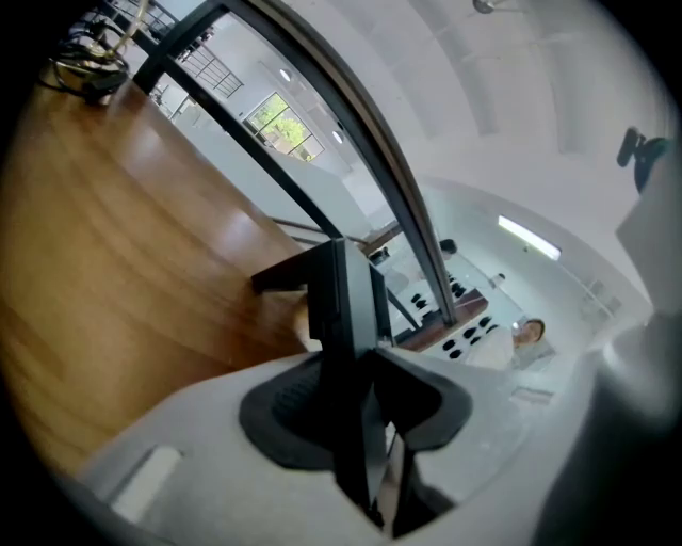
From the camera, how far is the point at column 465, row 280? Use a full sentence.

Judging by eye, the point at column 465, row 280 is 3106 mm from the camera.

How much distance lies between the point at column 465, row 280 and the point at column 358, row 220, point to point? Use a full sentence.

A straight line from the point at column 465, row 280 to the point at column 358, row 220 would be 2780 mm long.

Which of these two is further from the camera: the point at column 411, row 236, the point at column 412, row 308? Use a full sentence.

When the point at column 411, row 236 and the point at column 412, row 308 are compared by camera distance, the farther is the point at column 412, row 308.

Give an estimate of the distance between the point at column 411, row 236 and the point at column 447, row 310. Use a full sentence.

The estimated distance from the point at column 447, row 310 to the point at column 411, row 236 is 613 mm.

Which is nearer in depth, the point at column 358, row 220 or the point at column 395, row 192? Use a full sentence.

Of the point at column 358, row 220 and the point at column 395, row 192, the lower depth value goes to the point at column 395, row 192.

